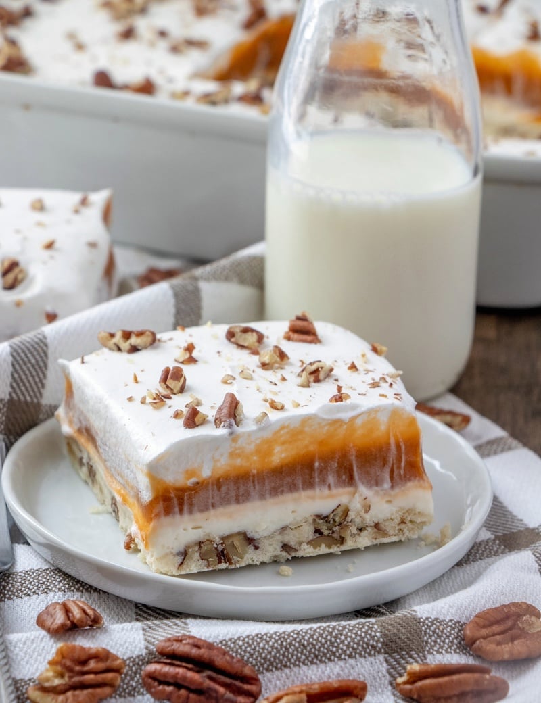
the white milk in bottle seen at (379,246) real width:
7cm
